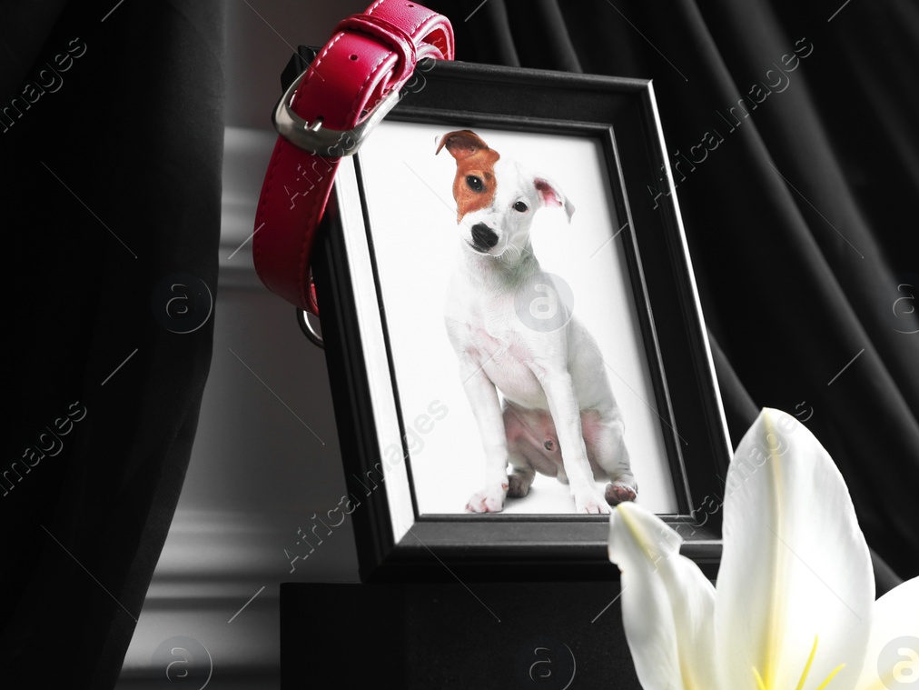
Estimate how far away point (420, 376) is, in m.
1.29
